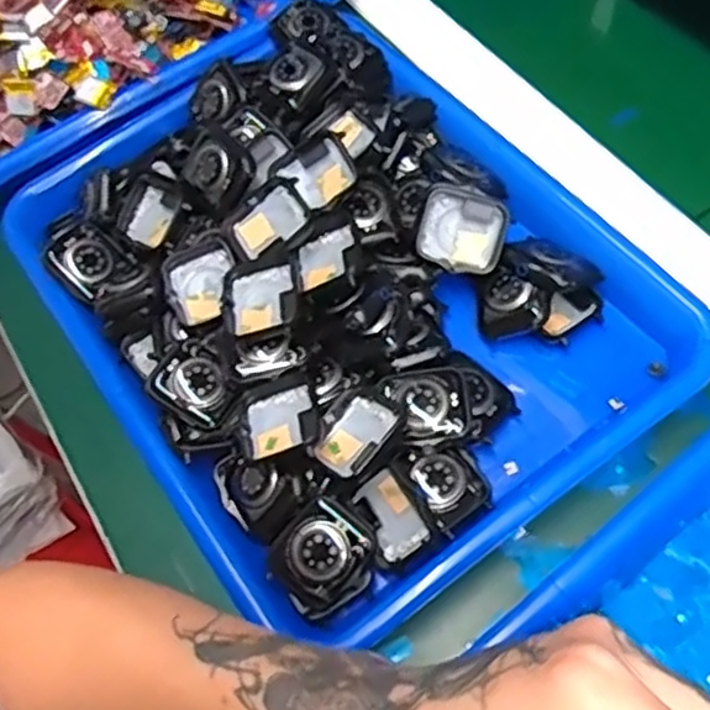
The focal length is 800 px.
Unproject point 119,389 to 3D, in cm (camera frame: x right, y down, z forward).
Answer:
(-11.7, 1.8, 39.6)

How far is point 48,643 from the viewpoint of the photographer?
0.31 m

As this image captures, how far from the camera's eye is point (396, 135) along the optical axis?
43.9cm

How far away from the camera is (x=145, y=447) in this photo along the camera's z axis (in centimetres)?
37.8

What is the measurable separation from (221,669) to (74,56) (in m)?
0.39

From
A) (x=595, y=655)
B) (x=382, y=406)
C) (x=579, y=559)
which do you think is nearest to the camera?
(x=595, y=655)

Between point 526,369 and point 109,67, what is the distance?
1.037 ft

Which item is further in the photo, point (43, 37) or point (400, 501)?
point (43, 37)

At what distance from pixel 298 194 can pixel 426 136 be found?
0.09 metres

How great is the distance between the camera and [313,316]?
15.00 inches

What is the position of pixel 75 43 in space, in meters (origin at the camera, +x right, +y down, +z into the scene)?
(-0.172, -0.191, 0.504)

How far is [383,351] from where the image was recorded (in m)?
0.37

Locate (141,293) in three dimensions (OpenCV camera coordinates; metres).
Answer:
(-0.106, -0.030, 0.399)

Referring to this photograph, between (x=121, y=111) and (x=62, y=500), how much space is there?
0.38 m

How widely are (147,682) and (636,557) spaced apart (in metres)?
0.20

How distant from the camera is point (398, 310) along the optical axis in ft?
1.24

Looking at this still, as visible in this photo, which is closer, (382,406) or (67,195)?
(382,406)

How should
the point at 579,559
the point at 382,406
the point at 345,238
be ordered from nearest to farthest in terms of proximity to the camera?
the point at 579,559
the point at 382,406
the point at 345,238

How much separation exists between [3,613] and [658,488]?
27.7 centimetres

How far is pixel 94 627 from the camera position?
302 mm

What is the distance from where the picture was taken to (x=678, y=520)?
336mm

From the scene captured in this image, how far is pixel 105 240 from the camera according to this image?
441mm

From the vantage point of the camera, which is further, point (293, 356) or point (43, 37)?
point (43, 37)
